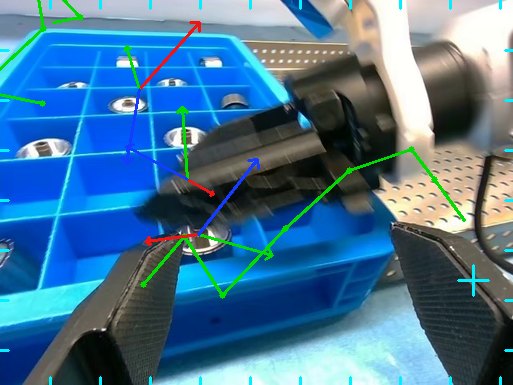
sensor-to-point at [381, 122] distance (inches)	4.4
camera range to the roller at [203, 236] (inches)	7.2
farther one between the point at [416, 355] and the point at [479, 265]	point at [416, 355]
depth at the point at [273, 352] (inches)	6.8
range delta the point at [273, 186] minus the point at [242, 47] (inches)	-9.6
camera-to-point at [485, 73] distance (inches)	4.5
